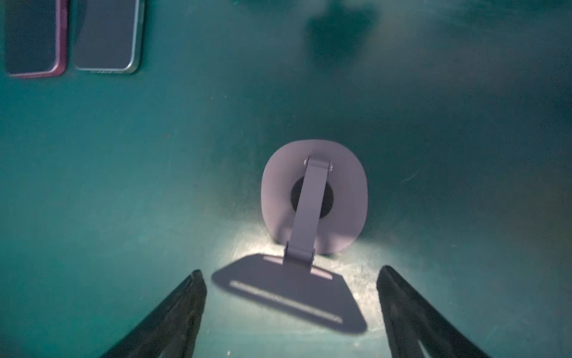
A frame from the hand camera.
Query: Find the distance between the spot at [178, 314] and the camera. (Unit: inches) A rough figure will do. Answer in a sentence.
Result: In this image, the depth of the spot at [178, 314] is roughly 3 in.
Query: From the camera's point of view, how much farther is the spot at [316, 13] than the spot at [390, 274]? (Unit: inches) A rough figure will do. Answer in a sentence.
Result: The depth of the spot at [316, 13] exceeds that of the spot at [390, 274] by 3 in.
Query: Is it the spot at [67, 172] or the spot at [520, 115] that's closer to the camera? Answer in a sentence.
Result: Looking at the spot at [67, 172] and the spot at [520, 115], the camera sits closer to the spot at [520, 115].
Query: which is nearer, the spot at [319, 191] or the spot at [73, 302]
Answer in a sentence.
Result: The nearer to the camera, of the spot at [319, 191] and the spot at [73, 302], is the spot at [319, 191].
